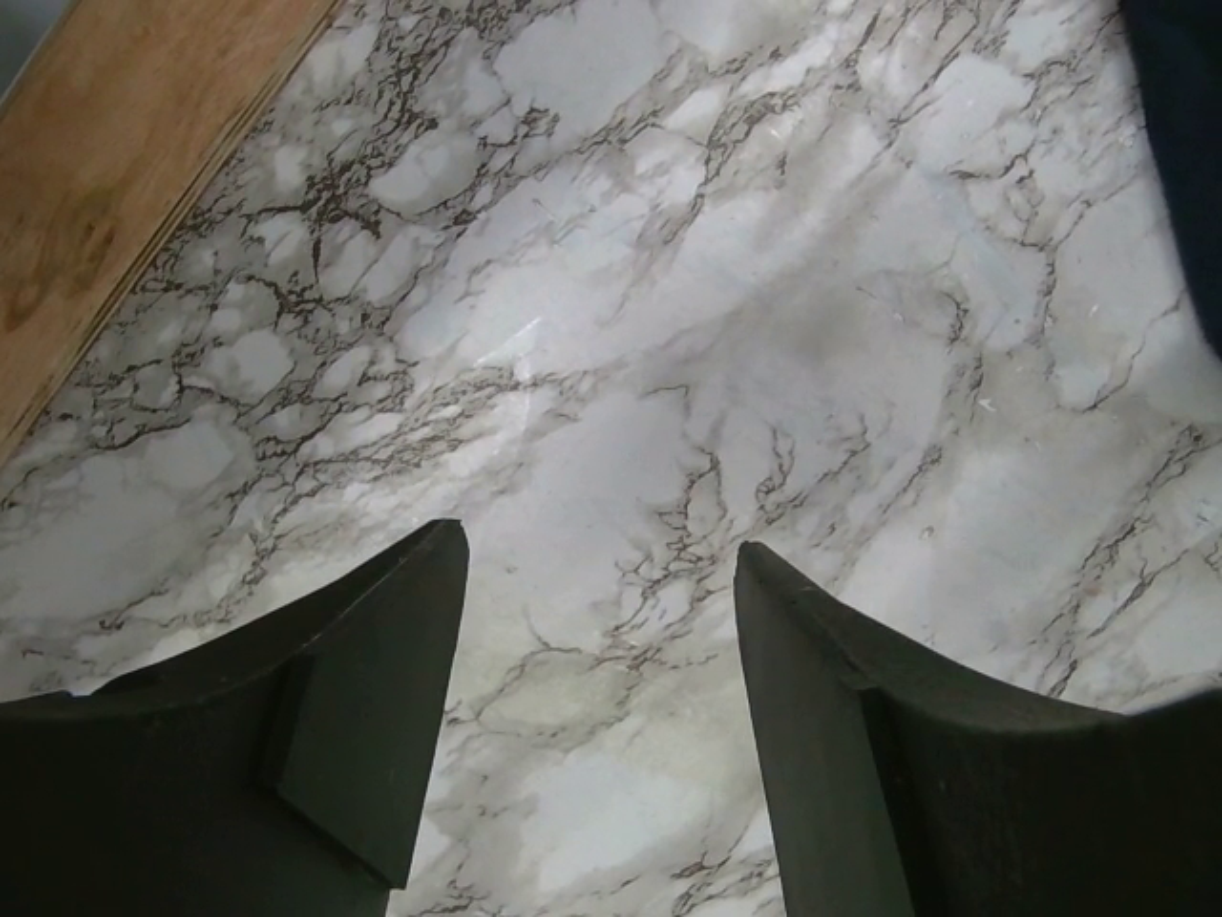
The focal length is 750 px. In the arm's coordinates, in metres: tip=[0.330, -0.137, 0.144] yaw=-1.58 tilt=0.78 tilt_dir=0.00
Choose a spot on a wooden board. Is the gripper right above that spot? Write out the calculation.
Wooden board: at (138, 96)
Spot straight below the gripper: (601, 486)
Offset right in the picture ~ -0.151 m
Offset up in the picture ~ 0.133 m
Picture right, in the arm's axes = (cos(yaw), sin(yaw)) = (cos(-1.58), sin(-1.58)) = (-0.009, -1.000)
Picture up, in the arm's axes = (-sin(yaw), cos(yaw)) = (1.000, -0.009)
Move = offset right * picture right + offset up * picture up = -0.151 * (-0.009, -1.000) + 0.133 * (1.000, -0.009) = (0.134, 0.150) m
Target = tip + move = (0.330, -0.137) + (0.134, 0.150) = (0.464, 0.013) m
Distance to move = sqrt(0.134**2 + 0.150**2) = 0.201 m
Lined up (within 0.02 m)? 0.201 >= 0.02, so no
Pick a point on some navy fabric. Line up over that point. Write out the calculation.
Navy fabric: at (1173, 33)
Spot straight below the gripper: (601, 486)
Offset right in the picture ~ 0.195 m
Offset up in the picture ~ 0.154 m
Picture right, in the arm's axes = (cos(yaw), sin(yaw)) = (cos(-1.58), sin(-1.58)) = (-0.009, -1.000)
Picture up, in the arm's axes = (-sin(yaw), cos(yaw)) = (1.000, -0.009)
Move = offset right * picture right + offset up * picture up = 0.195 * (-0.009, -1.000) + 0.154 * (1.000, -0.009) = (0.152, -0.196) m
Target = tip + move = (0.330, -0.137) + (0.152, -0.196) = (0.482, -0.333) m
Distance to move = sqrt(0.152**2 + (-0.196)**2) = 0.248 m
Lined up before moving (within 0.02 m)? 0.248 >= 0.02, so no
